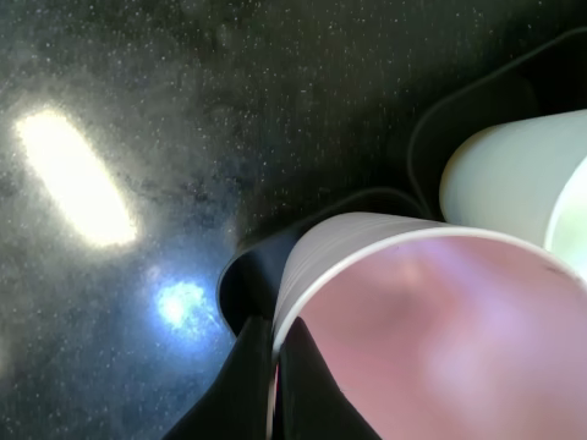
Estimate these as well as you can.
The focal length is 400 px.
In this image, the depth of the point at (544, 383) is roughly 119 millimetres.
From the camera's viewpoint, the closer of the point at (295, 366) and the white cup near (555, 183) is the point at (295, 366).
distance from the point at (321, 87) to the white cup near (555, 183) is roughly 105 millimetres
